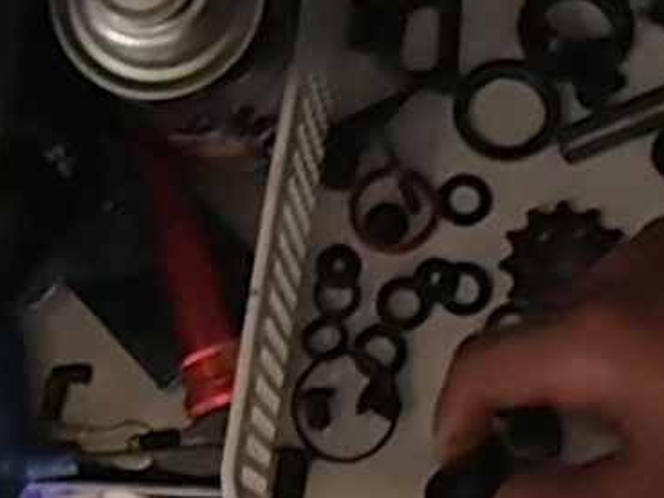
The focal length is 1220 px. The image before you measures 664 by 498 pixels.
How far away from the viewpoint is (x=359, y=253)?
0.471 m

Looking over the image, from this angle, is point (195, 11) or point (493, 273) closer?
point (195, 11)

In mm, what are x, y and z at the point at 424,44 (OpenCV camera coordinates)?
(37, -82, 488)

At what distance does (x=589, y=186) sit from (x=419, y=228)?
0.218 feet

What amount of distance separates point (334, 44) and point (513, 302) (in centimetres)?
12.3

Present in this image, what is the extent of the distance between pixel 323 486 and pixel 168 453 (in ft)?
0.242

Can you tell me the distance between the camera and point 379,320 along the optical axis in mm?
461

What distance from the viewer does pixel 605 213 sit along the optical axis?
465 mm

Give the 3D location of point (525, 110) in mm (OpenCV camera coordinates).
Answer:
(76, -54, 478)

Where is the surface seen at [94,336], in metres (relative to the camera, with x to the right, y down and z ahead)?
(-0.096, 0.035, 0.492)

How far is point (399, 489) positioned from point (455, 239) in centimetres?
9.7

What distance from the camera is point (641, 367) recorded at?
1.039 feet

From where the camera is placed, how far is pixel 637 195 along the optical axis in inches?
18.39

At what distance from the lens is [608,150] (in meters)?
0.474

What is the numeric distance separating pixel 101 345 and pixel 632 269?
23.6 cm

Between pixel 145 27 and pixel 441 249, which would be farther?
pixel 441 249

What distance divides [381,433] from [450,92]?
137 millimetres

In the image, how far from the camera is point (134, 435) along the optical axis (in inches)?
19.15

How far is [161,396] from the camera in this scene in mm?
490

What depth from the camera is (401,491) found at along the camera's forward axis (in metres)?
0.445

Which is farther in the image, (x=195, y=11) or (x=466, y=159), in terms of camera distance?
(x=466, y=159)
